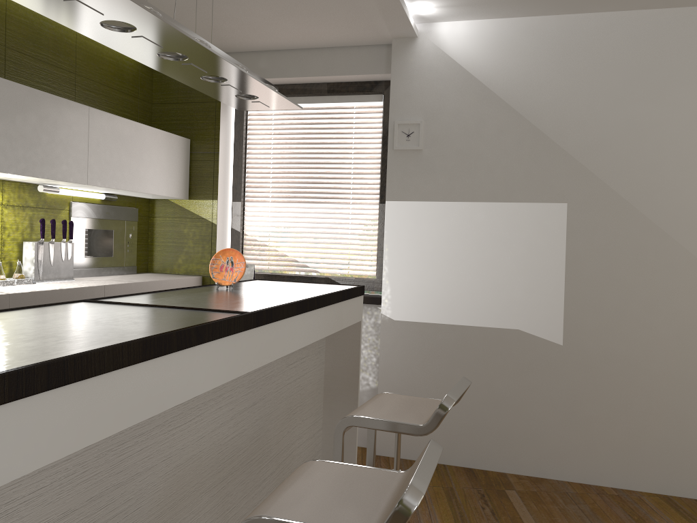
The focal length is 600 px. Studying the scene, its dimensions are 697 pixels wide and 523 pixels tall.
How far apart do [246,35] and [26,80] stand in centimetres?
133

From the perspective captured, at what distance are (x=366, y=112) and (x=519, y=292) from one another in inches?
63.4

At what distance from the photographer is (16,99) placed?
2843 millimetres

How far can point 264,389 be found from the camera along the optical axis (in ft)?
8.60

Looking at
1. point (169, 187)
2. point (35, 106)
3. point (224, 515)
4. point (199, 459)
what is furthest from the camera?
point (169, 187)

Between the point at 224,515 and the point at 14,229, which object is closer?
the point at 224,515

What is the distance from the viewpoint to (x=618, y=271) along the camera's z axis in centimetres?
349

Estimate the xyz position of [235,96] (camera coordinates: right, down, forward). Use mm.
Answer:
(-492, -717, 2628)

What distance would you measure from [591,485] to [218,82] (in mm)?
3035

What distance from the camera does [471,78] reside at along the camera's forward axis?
3.70 m

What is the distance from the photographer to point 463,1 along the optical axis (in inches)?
134

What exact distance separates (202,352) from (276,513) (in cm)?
49

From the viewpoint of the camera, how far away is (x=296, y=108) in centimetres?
281

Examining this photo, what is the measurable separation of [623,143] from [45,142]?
10.3 ft

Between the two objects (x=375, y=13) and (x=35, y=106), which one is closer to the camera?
(x=35, y=106)

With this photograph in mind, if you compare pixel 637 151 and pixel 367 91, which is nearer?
pixel 637 151

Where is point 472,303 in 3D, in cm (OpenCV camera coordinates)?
(76, 26, 373)

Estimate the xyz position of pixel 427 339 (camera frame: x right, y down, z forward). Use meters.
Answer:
(0.50, 0.49, 3.81)

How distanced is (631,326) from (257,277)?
2483mm

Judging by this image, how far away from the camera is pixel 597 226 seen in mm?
3520

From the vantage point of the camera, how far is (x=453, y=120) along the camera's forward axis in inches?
147

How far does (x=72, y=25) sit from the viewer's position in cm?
179

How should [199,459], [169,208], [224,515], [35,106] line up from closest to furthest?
[199,459] → [224,515] → [35,106] → [169,208]
